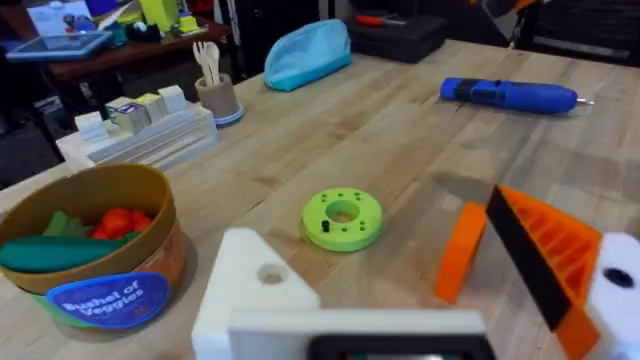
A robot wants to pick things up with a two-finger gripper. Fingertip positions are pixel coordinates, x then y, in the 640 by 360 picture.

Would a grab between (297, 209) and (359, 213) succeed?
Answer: No

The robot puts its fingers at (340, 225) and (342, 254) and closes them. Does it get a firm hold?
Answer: Yes

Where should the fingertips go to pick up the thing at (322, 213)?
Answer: [[294, 227], [340, 220]]

